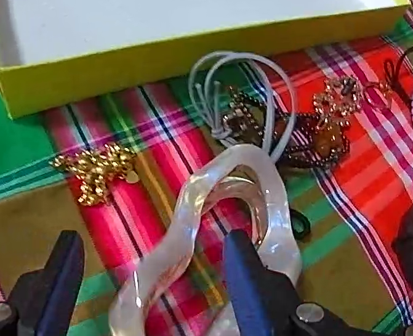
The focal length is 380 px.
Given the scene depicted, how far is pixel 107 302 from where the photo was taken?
136 mm

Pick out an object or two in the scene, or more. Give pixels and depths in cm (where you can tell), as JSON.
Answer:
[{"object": "empty yellow-green box", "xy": [220, 39], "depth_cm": 17.4}, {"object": "gold chain", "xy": [100, 171]}]

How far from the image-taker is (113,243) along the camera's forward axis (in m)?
0.146

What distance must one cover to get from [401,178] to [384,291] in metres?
0.069

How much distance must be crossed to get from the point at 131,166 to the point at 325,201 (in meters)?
0.095

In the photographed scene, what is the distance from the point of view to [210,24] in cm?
21.3

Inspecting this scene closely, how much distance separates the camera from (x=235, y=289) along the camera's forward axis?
0.107 metres

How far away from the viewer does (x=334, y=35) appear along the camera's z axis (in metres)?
0.228

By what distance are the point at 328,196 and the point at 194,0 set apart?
141 mm

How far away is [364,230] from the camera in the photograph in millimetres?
176

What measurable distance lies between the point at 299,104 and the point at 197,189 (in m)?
0.099

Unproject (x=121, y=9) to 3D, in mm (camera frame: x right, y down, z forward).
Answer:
(-48, -92, 201)

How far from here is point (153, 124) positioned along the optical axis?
0.175 metres

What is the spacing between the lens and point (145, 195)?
0.520 feet

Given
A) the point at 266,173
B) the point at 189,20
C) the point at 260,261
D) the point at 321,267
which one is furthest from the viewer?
the point at 189,20

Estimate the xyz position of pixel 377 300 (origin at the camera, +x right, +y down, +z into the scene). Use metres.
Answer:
(0.083, 0.064, 0.161)

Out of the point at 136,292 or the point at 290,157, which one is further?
the point at 290,157

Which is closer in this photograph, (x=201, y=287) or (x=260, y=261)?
(x=260, y=261)
